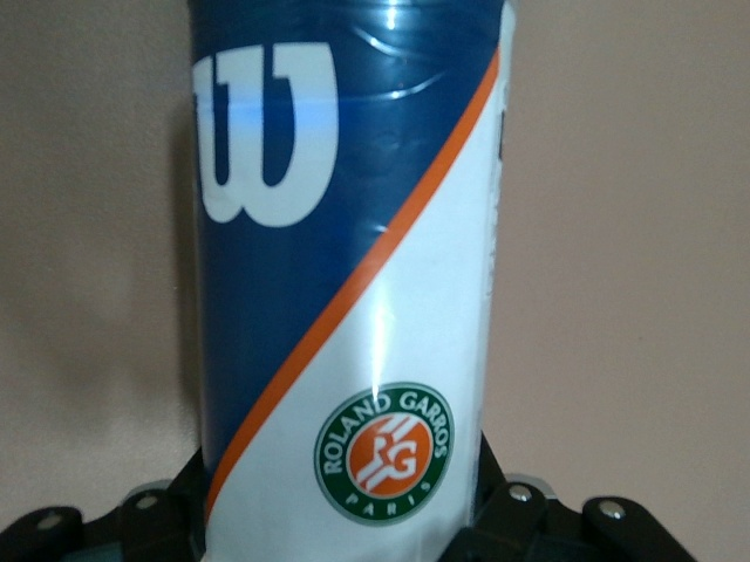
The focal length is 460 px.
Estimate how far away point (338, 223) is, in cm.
8.4
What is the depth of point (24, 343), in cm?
14.0
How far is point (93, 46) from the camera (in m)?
0.137
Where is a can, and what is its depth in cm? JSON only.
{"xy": [347, 114], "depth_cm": 8.0}
